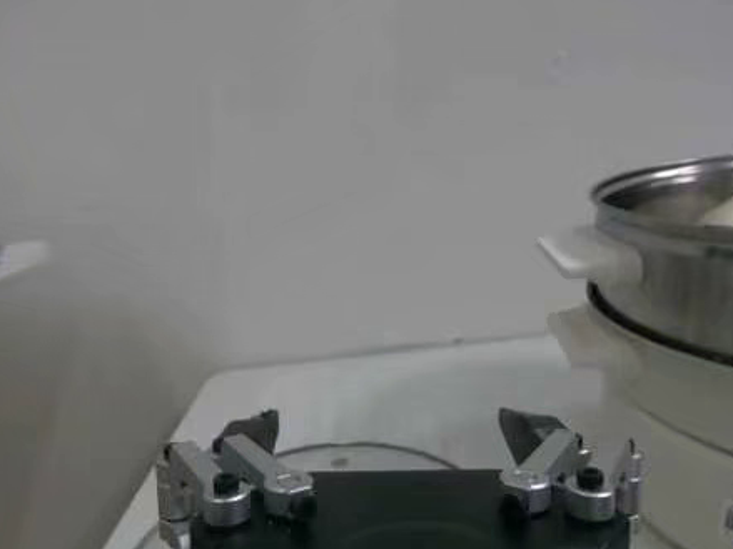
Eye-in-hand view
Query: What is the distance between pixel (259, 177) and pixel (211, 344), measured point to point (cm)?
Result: 22.8 cm.
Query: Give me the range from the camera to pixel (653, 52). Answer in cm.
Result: 60.6 cm.
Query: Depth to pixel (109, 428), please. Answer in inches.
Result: 29.5 in.
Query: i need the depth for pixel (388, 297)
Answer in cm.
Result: 69.3 cm.
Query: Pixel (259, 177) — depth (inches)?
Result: 25.5 in.
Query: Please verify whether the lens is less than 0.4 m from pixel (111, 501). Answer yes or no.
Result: No.
